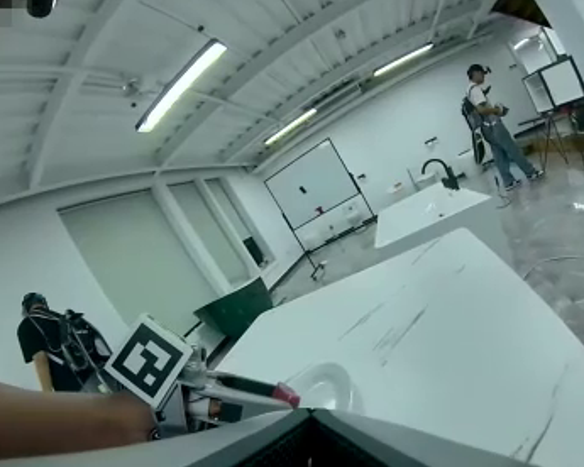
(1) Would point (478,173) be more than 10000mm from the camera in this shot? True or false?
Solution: False
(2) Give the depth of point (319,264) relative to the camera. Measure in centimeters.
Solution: Roughly 444.7cm from the viewpoint.
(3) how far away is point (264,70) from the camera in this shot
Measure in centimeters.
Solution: Looks like 304.5cm.
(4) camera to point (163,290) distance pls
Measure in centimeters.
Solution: Roughly 325.5cm.
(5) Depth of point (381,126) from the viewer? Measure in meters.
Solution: 5.132m from the camera.
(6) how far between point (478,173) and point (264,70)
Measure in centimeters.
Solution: Close to 433.3cm.
